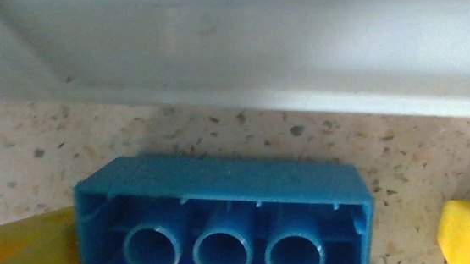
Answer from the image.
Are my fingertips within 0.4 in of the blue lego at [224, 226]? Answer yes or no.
no

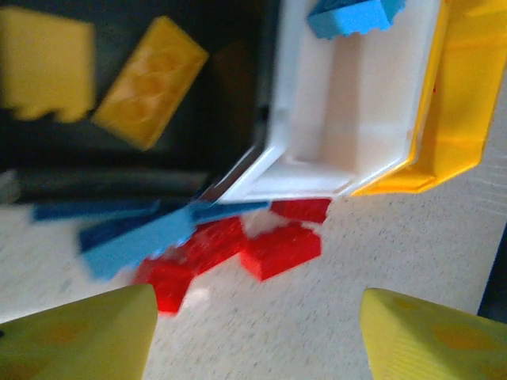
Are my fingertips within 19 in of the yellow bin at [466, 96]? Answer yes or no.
yes

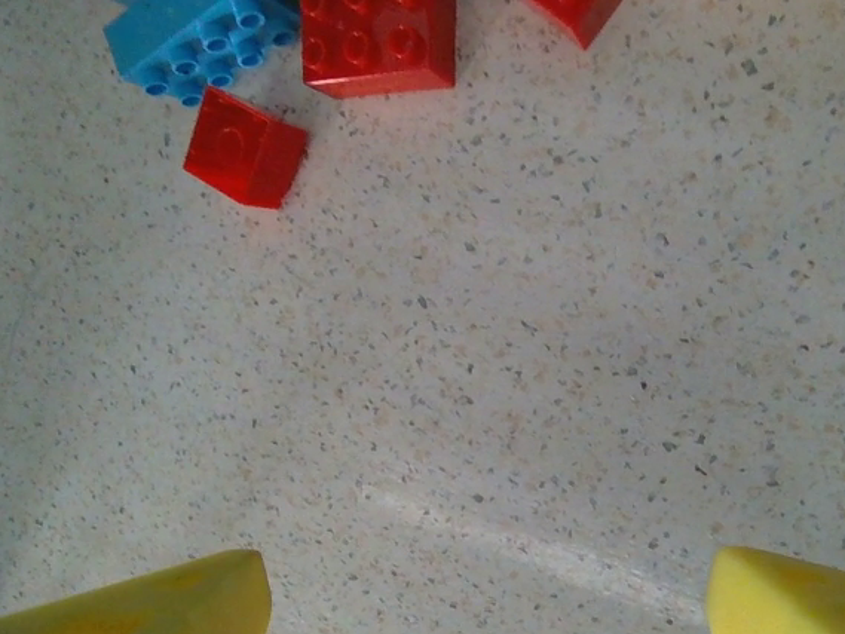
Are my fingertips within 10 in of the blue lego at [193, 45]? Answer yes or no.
yes

